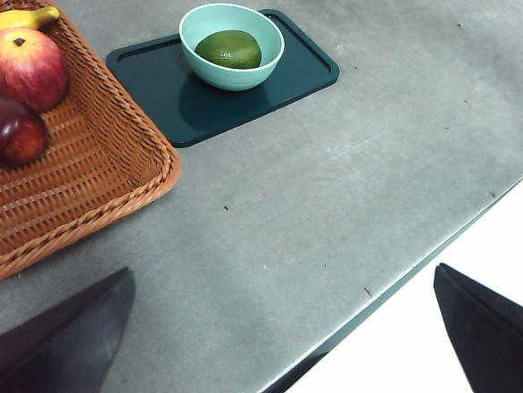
- From which side of the photo should a sideways-moving cover start so that the avocado seen at <228, 49> stays visible longer than the banana seen at <25, 18>, right or left?
- Left
- If the avocado seen at <228, 49> were spun around to face directly toward the banana seen at <25, 18>, which side of the picture would it be facing, right or left?
- Left
